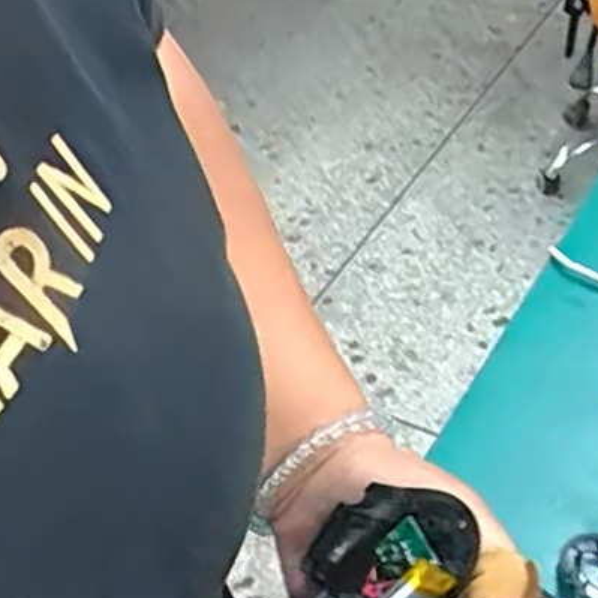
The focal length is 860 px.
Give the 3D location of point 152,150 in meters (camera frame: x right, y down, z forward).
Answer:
(-0.034, -0.035, 0.217)

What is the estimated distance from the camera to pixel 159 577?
0.19 meters

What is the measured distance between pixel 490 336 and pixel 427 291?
0.587 ft

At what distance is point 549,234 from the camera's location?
6.053ft

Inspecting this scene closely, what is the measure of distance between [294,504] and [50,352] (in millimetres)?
179

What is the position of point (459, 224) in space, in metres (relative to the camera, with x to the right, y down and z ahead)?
(0.355, -0.164, 1.893)

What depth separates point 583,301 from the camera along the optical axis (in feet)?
2.18

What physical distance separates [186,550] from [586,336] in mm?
505

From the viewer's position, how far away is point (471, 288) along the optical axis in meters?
1.71

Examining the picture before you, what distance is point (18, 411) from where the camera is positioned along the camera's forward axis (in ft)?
0.52

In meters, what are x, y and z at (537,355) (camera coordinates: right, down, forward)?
(0.178, 0.042, 0.626)

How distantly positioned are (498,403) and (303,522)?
0.32m

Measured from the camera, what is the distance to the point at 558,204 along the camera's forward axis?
1.85m

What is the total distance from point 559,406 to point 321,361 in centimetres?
30.7

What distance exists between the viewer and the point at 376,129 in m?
2.21

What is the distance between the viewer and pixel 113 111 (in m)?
0.21

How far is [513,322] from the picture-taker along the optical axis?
66.6cm

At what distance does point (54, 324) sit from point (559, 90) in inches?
81.39
